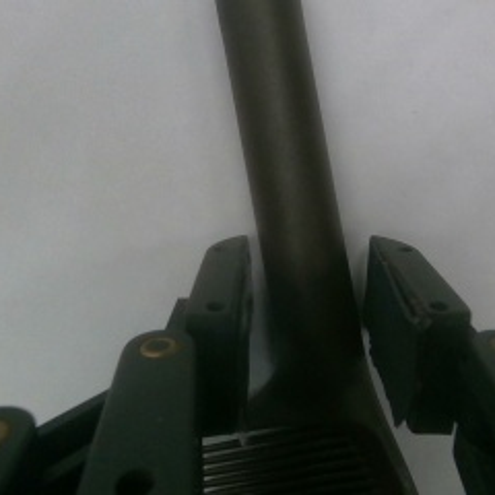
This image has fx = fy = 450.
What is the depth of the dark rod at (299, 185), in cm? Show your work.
Actual size ≈ 1.5 cm
Endpoints: (253, 193), (330, 181)
Size in pixels = √((330 − 253)² + (193 − 181)²) = 78 px
Depth = focal length × actual size / size in pixels = 450 × 1.5 / 78 = 8.7 cm
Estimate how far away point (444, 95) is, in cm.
11.1
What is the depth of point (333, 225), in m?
0.084
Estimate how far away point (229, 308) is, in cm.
7.0
